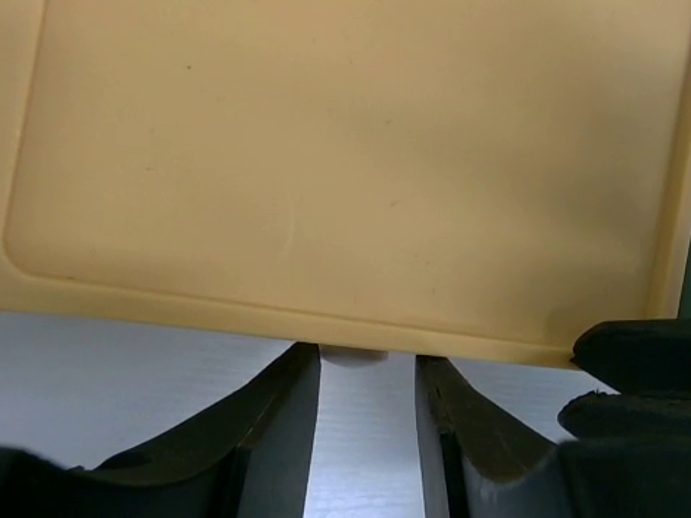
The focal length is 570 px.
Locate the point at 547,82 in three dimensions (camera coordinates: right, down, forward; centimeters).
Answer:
(5.1, -4.5, 14.3)

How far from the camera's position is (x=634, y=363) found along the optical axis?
136 millimetres

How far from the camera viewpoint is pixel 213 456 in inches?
3.01

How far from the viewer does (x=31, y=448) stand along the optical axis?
0.522ft

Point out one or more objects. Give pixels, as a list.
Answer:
- small white knob [354, 360]

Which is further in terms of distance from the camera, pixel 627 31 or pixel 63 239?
pixel 627 31

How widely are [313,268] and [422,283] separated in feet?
0.089

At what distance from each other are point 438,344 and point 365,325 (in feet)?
0.064

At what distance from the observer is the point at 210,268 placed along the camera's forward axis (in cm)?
11.1

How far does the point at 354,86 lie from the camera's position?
12.1cm

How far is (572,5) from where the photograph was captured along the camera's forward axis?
5.70 inches

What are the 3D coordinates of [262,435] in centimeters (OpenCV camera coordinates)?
(-1.3, 2.8, 9.0)

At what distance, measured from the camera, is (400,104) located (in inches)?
4.96

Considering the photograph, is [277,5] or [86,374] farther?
[86,374]

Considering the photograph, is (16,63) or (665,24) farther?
(665,24)

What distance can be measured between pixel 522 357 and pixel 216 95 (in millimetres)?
93

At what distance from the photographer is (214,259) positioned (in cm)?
11.1

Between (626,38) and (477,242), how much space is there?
0.245ft
